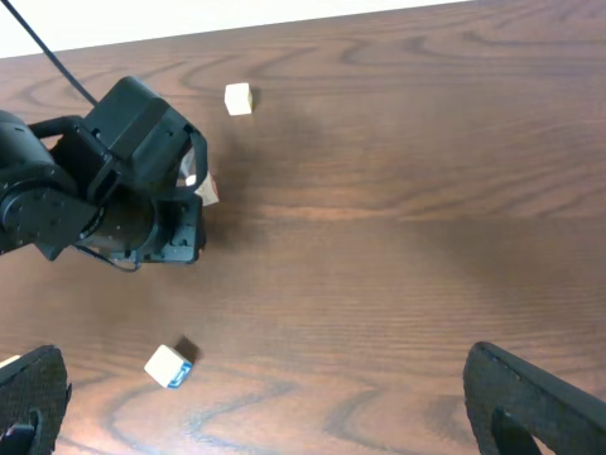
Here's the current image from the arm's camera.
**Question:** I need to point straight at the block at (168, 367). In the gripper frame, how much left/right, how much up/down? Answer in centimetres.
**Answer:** 9.2 cm to the left, then 22.7 cm down

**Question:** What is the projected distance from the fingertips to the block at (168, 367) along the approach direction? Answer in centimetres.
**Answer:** Roughly 24.1 cm

